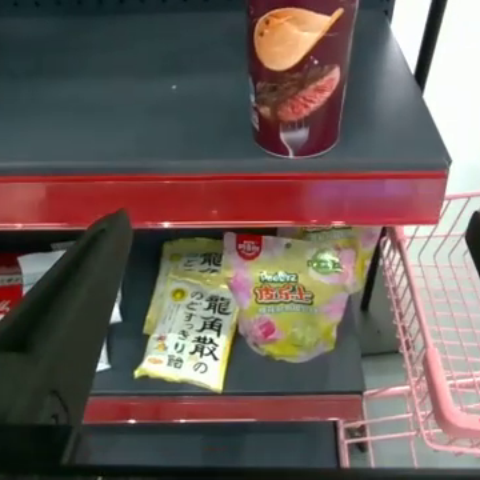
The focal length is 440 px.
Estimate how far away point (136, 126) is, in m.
0.345
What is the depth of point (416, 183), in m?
0.308
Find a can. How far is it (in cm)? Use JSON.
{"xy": [299, 28], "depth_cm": 24.4}
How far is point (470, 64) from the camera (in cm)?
224.3
